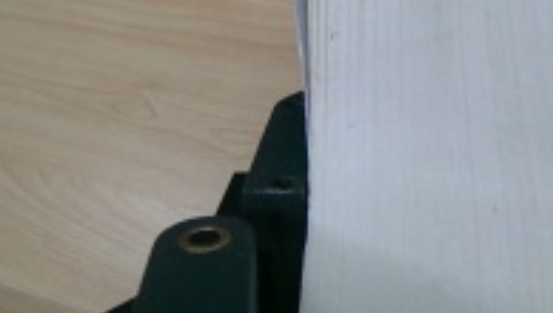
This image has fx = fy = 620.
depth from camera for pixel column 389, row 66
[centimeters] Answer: Approximately 8.4 cm.
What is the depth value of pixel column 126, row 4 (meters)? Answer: Approximately 0.433 m.
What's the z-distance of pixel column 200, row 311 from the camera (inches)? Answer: I'd say 2.5 in.
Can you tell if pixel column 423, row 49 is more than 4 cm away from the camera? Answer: Yep.
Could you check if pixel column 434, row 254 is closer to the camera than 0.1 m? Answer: Yep.
